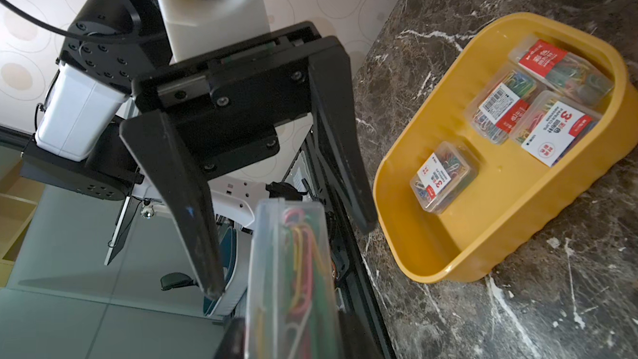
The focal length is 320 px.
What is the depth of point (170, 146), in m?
0.142
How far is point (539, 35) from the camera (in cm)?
28.7
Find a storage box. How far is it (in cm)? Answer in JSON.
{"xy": [459, 266], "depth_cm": 27.9}
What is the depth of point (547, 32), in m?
0.273
